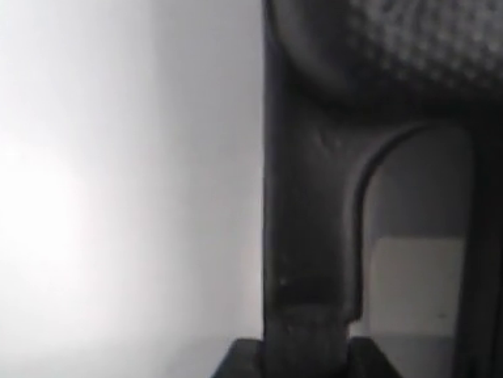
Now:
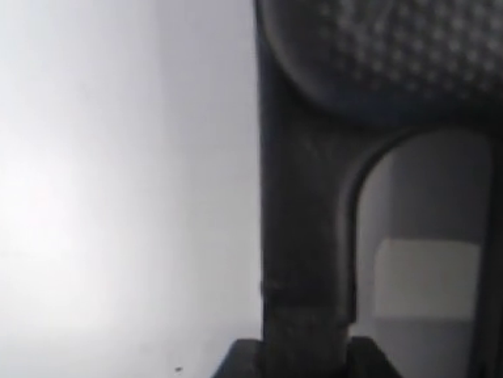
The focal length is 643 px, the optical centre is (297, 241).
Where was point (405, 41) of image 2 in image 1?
moved
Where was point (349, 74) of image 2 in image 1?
moved
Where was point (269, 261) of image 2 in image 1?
moved
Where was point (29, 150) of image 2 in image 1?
out of view
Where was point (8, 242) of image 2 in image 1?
out of view
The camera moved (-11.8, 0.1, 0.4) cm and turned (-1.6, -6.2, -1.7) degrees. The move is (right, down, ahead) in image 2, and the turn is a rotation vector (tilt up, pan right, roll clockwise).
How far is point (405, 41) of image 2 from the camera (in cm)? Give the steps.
Same point in image 1: it moved, so can't triangulate
Estimated depth ≈ 7.0 cm
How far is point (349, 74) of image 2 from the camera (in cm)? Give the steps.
Same point in image 1: it moved, so can't triangulate
Estimated depth ≈ 7.2 cm
